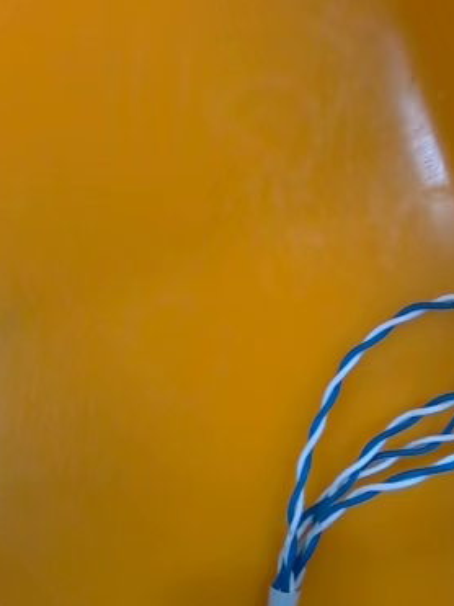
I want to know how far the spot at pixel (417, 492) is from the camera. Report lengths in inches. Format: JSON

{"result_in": 4}

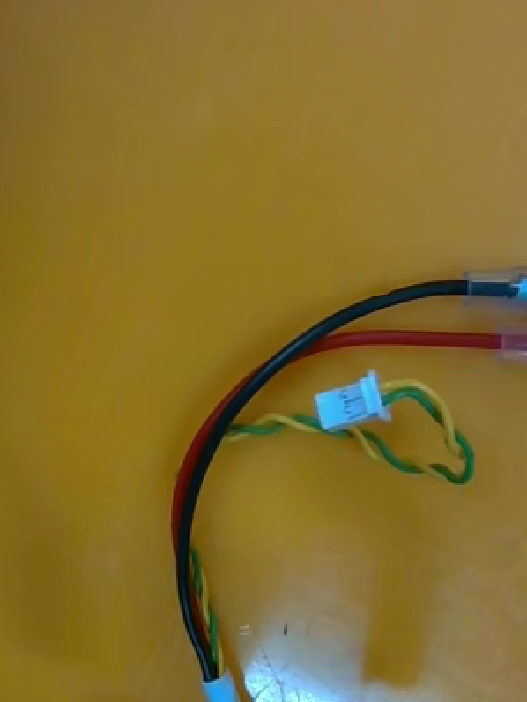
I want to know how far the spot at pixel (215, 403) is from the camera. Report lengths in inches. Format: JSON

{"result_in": 4}

